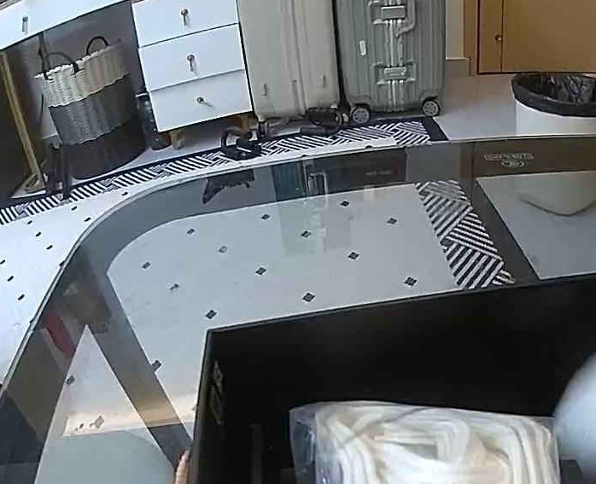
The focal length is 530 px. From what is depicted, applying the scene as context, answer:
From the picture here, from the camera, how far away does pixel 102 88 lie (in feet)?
5.710

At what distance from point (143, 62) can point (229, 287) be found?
5.186 feet

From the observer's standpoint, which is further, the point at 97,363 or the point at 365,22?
the point at 365,22

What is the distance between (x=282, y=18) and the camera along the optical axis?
1.600 m

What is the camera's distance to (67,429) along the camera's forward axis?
237 mm

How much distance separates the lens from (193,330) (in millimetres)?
284

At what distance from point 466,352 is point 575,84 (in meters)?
1.211

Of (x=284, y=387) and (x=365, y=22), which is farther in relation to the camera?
(x=365, y=22)

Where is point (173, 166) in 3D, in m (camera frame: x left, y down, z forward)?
(0.432, -0.265, 1.757)

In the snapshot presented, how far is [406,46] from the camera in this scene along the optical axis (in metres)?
1.614

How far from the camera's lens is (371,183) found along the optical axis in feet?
1.357

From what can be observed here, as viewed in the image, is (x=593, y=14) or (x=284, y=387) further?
(x=593, y=14)

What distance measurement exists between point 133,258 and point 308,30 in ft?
4.706

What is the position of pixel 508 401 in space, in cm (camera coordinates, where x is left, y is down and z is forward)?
(-7.2, 5.5, 16.5)

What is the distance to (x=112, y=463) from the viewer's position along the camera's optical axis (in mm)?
214

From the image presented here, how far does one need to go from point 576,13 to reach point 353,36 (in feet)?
3.824

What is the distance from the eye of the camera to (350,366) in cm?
15.5

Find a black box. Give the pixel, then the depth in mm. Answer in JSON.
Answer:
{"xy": [447, 352], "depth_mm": 154}
